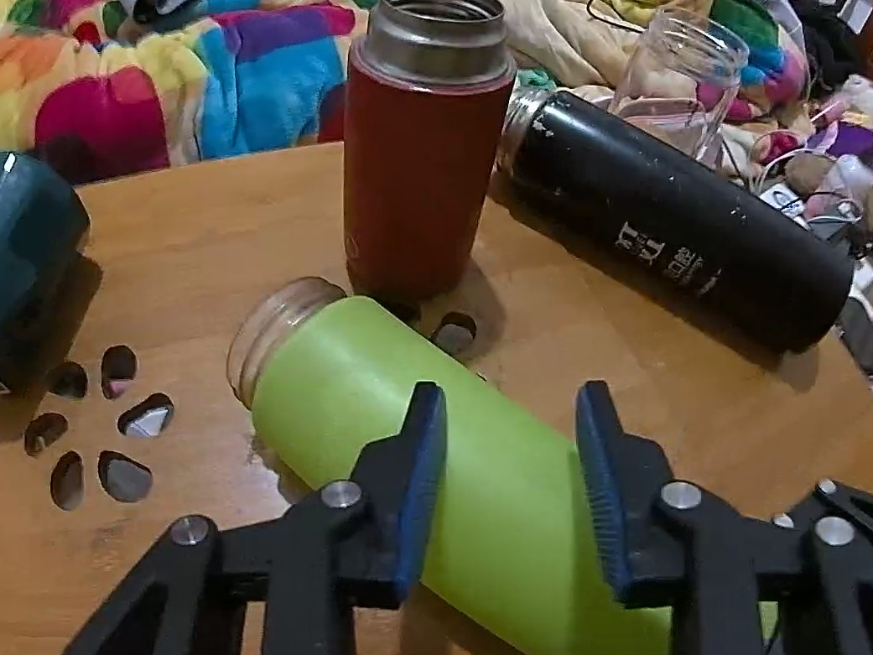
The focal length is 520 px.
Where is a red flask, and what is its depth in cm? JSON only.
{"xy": [421, 144], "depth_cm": 16.9}
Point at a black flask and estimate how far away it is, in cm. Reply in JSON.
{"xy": [672, 236], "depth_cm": 24.9}
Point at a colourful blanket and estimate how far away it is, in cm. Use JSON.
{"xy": [92, 60], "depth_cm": 33.1}
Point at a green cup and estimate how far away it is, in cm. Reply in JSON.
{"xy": [505, 480], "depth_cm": 12.3}
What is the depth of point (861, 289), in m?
0.567
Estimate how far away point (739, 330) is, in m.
0.271
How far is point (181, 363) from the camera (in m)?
0.181
